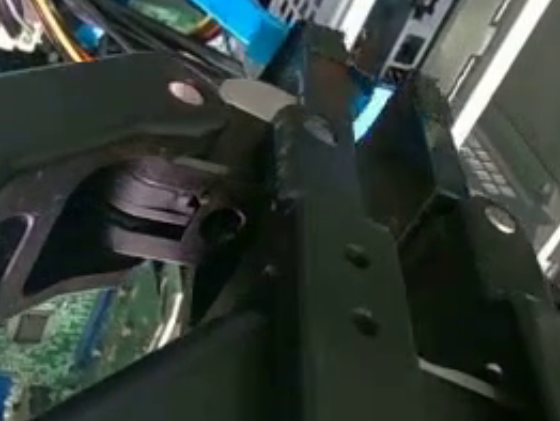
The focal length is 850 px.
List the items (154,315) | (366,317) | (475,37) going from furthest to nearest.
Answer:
(154,315)
(475,37)
(366,317)

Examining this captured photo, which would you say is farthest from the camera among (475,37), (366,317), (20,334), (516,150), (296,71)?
(20,334)

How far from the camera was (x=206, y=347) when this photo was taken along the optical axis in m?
0.081

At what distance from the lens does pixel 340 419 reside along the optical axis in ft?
0.229

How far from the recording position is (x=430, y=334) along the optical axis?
115mm

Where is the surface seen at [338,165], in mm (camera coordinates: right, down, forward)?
(8, -6, 110)

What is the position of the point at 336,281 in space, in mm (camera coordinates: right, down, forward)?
(6, 7, 86)

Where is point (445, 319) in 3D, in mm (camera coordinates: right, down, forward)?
(22, 14, 112)

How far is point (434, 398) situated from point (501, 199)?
0.596 feet

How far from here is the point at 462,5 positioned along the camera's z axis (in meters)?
0.195

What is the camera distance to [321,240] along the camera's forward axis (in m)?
0.091

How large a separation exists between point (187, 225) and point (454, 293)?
0.036m

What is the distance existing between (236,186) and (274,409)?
0.044 m

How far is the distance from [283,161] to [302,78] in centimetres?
3.0

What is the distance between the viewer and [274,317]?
0.086 m

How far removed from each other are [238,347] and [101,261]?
3.1 cm

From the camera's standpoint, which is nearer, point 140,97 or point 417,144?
point 140,97

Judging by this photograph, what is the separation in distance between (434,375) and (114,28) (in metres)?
0.208

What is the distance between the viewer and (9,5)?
0.854 feet

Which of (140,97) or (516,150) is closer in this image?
(140,97)

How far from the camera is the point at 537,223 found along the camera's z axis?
24.9 cm

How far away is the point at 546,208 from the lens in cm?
24.7

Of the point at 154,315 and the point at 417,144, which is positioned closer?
the point at 417,144
